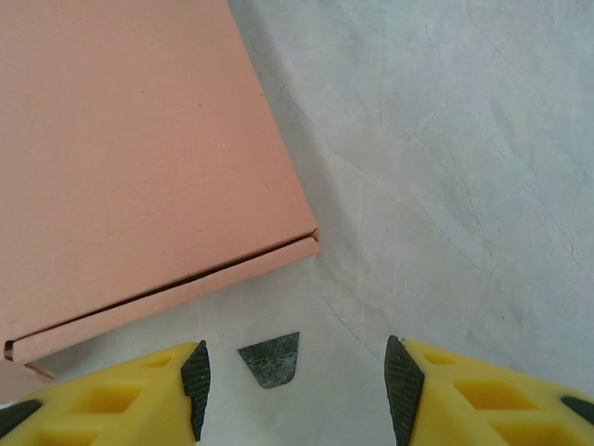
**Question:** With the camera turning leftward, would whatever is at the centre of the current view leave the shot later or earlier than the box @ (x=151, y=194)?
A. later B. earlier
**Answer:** B

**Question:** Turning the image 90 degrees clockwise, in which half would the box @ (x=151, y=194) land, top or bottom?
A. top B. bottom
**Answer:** A

